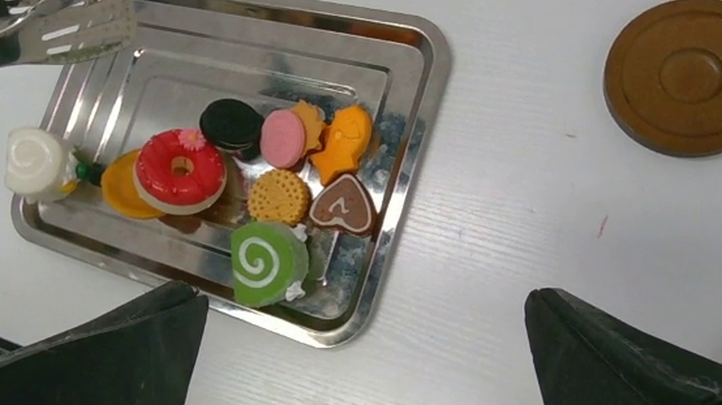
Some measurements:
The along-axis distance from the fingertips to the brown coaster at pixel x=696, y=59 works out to 238 mm.
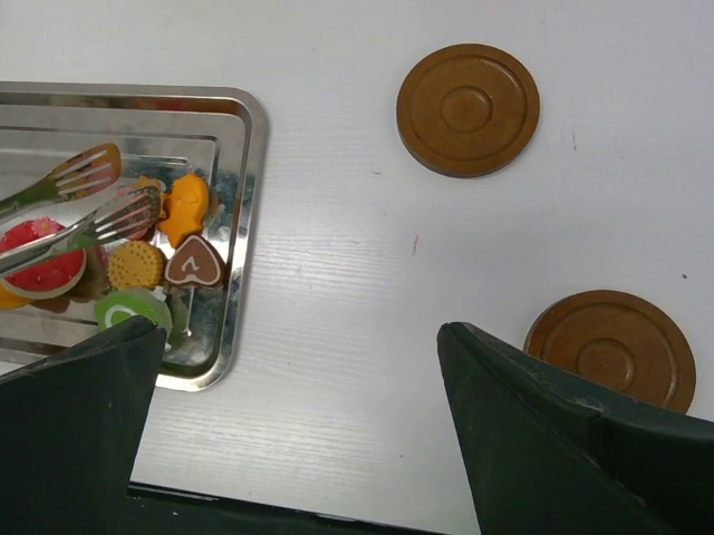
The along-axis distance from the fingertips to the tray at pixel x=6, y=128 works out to 314 mm.
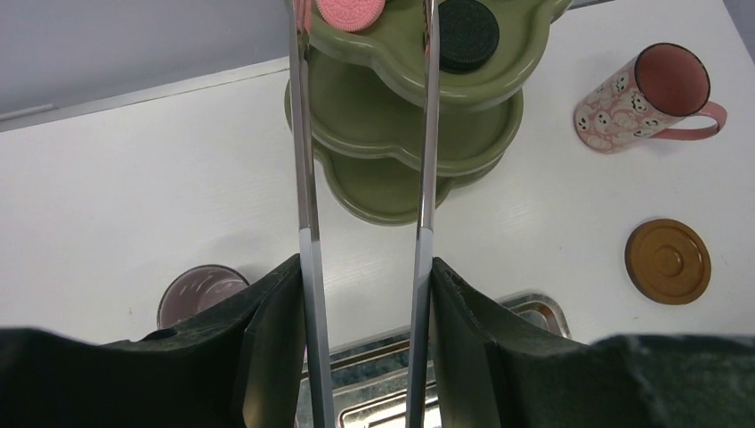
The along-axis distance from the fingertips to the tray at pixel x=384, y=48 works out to 149 mm.
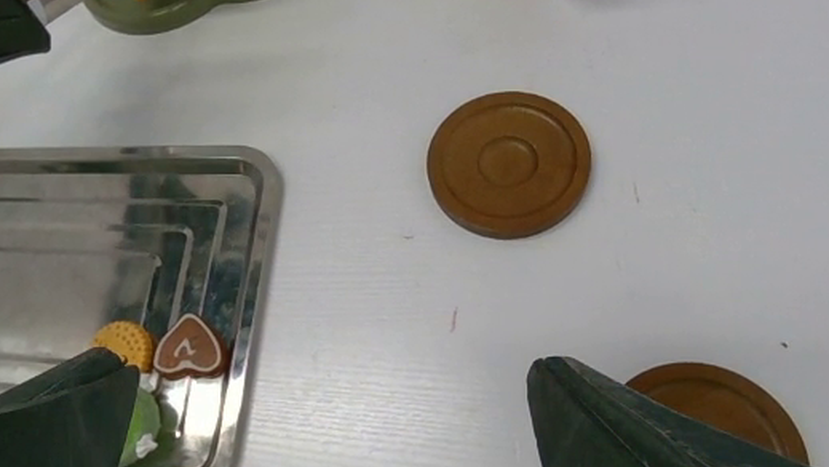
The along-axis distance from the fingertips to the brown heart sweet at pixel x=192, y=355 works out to 174 mm.
